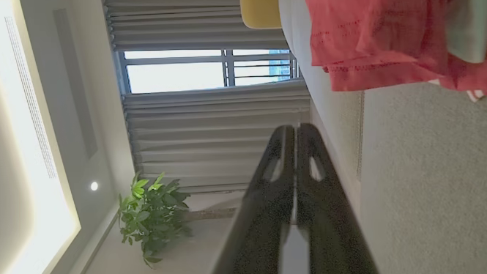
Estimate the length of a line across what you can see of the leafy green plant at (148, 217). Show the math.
True size ≈ 73.6 cm
Opposite edges: (122, 240), (180, 190)
Size in the image = √((180 − 122)² + (240 − 190)²) = 77 px
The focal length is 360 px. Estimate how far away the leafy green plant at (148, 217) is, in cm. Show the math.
Depth = focal length × true size ÷ size in the image = 360 × 73.6 ÷ 77 = 344.1 cm
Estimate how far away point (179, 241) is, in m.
3.541
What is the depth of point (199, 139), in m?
4.120
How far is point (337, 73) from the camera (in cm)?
21.4
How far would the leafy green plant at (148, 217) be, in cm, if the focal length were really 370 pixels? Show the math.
Depth = focal length × true size ÷ size in the image = 370 × 73.6 ÷ 77 = 353.7 cm
